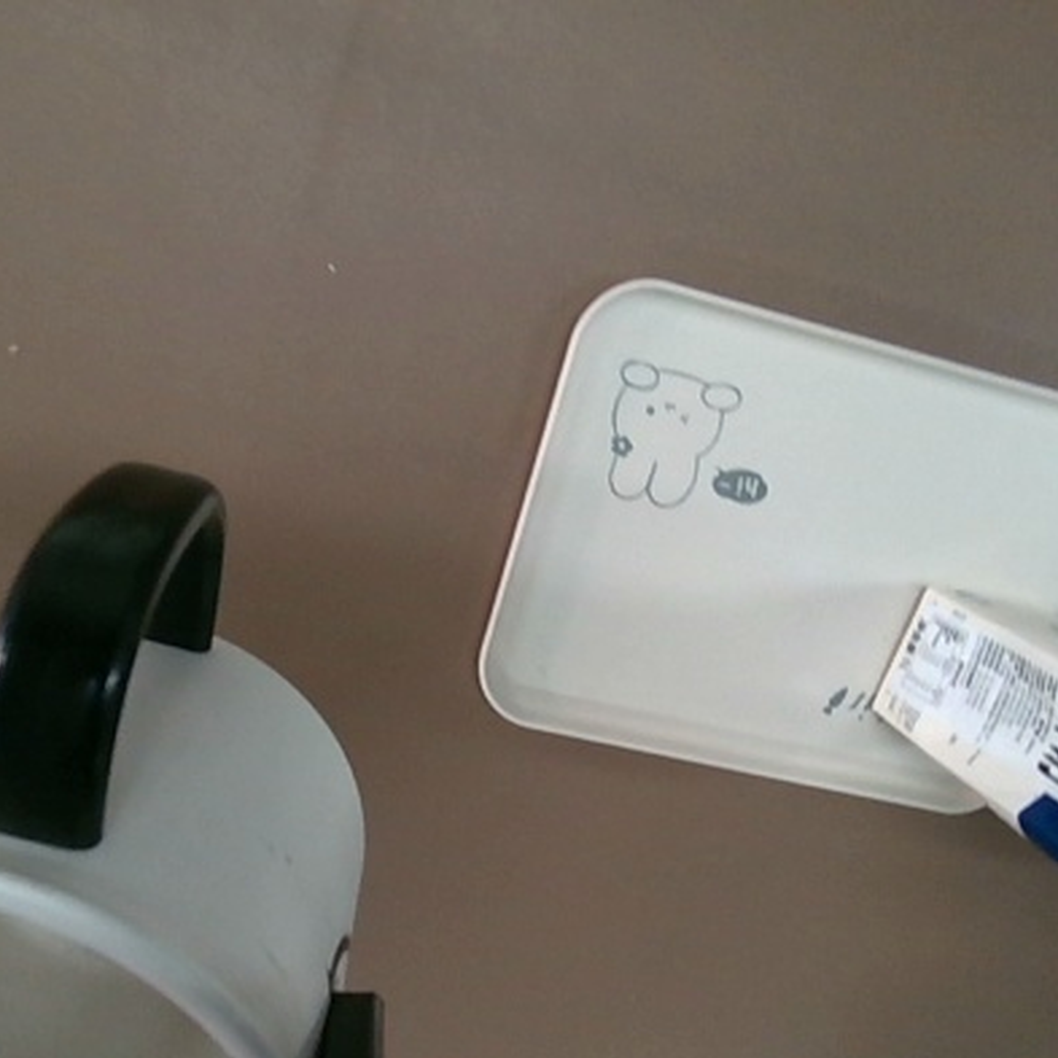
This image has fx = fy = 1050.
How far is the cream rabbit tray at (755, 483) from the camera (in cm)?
52.0
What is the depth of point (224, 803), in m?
0.144
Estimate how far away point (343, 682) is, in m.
0.523
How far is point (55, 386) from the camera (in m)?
0.467
